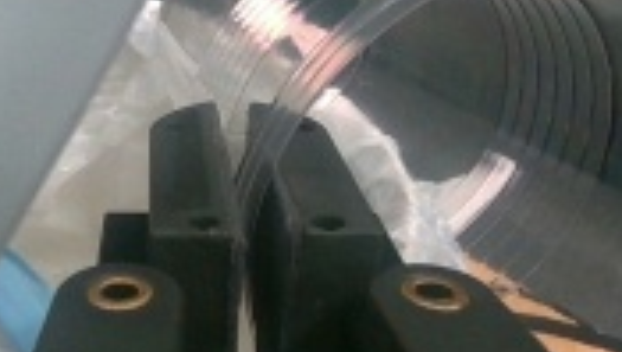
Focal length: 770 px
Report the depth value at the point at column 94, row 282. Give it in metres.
0.073 m.
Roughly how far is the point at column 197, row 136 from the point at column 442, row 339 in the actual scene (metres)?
0.049 m.
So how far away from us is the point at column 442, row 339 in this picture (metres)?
0.071 m.
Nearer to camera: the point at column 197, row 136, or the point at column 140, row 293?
The point at column 140, row 293.
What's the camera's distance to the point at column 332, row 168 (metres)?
0.096 m.
